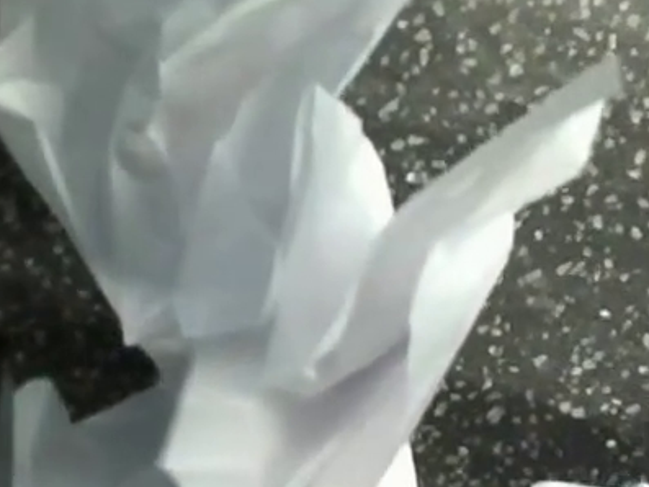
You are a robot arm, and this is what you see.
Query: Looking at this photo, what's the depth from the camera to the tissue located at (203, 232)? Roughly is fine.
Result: 0.15 metres.
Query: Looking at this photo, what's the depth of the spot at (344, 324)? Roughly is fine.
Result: 0.15 metres.
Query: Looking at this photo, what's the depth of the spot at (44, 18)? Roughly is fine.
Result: 0.15 metres.
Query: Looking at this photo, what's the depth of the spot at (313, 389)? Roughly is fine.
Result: 0.15 metres.
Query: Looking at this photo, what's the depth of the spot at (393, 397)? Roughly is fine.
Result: 0.16 metres.
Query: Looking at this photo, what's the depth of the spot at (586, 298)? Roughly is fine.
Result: 0.22 metres.
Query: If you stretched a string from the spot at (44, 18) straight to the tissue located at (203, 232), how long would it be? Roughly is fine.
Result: 0.04 metres.
